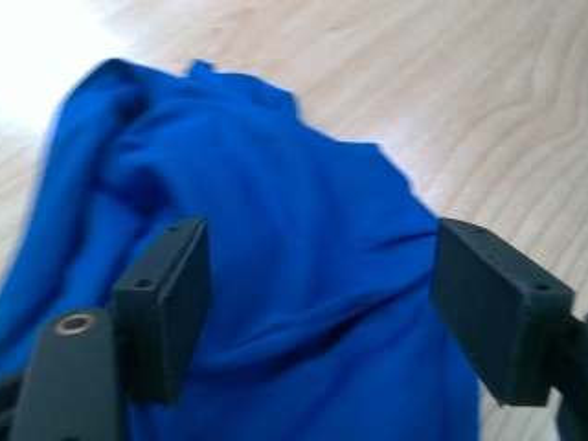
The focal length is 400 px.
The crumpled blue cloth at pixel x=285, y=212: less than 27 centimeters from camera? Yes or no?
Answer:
Yes.
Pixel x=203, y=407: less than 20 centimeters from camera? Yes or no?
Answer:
Yes.
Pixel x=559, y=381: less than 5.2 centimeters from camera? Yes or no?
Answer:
No.
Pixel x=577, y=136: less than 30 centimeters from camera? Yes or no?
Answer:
Yes.
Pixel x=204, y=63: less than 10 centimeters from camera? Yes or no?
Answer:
No.
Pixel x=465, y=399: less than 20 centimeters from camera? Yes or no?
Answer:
Yes.
